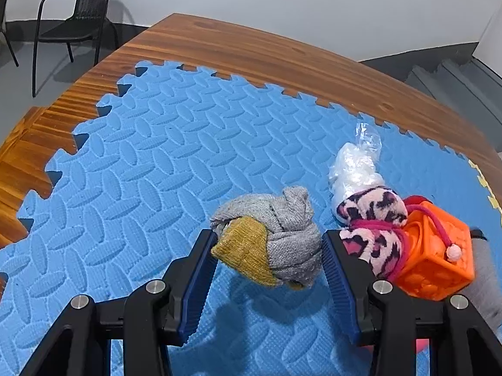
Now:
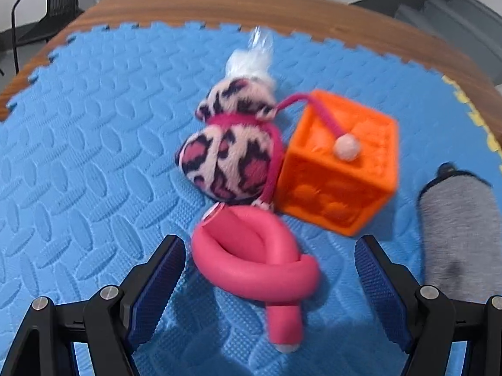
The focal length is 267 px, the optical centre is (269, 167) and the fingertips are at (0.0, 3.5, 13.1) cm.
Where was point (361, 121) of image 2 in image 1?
[451, 228]
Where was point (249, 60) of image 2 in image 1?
[362, 157]
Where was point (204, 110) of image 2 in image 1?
[353, 211]
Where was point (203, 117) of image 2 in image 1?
[343, 213]
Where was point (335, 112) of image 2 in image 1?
[442, 223]
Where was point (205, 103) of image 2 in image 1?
[354, 205]
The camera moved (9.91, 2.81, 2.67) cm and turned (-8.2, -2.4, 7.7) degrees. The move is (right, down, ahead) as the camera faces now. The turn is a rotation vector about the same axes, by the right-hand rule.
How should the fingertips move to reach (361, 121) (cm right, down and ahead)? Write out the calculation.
In image 1: (451, 228)
Lens distortion: too large to triangulate
Depth ≈ 13.6 cm
Right of the camera ≈ 5.0 cm
Down from the camera ≈ -2.4 cm
Offset = (right, down, depth) - fingertips = (5.0, -2.4, 13.6) - (0.0, 3.5, 13.1) = (5.0, -5.9, 0.5) cm
Would closing now pinch that exact spot? no
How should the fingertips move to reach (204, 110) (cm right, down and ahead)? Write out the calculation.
In image 1: (353, 211)
Lens distortion: small
With the camera's turn undone = (353, 211) rotated by (8.2, 2.4, -7.7) degrees = (367, 160)
Parallax in x = 367 - 204 = 163 px
Pixels from centre = 367 - 269 = 98 px
Depth = (focal length * move right - pixels from centre * move ahead) / parallax = (267 * 9.91 - 98 * 2.67) / 163 = (2645.97 - 261.66) / 163 = 2384.31 / 163 = 14.6 cm
Right of the camera = (x - centre x) * depth / focal length = (204 - 269) * 14.6 / 267 = -3.6 cm
Down from the camera = (y - centre y) * depth / focal length = (110 - 167) * 14.6 / 267 = -3.1 cm
Offset = (right, down, depth) - fingertips = (-3.6, -3.1, 14.6) - (0.0, 3.5, 13.1) = (-3.6, -6.6, 1.5) cm
Would closing now pinch that exact spot? no
